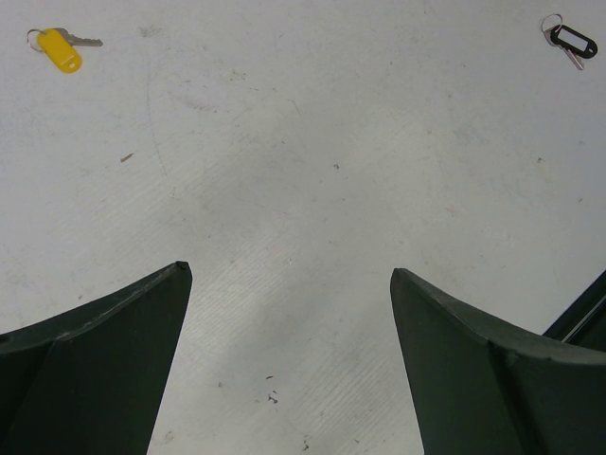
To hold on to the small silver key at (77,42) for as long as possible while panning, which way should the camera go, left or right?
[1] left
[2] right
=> [1] left
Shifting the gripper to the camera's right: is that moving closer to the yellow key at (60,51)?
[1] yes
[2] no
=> [2] no
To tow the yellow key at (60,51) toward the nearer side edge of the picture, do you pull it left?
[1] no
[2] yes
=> [2] yes
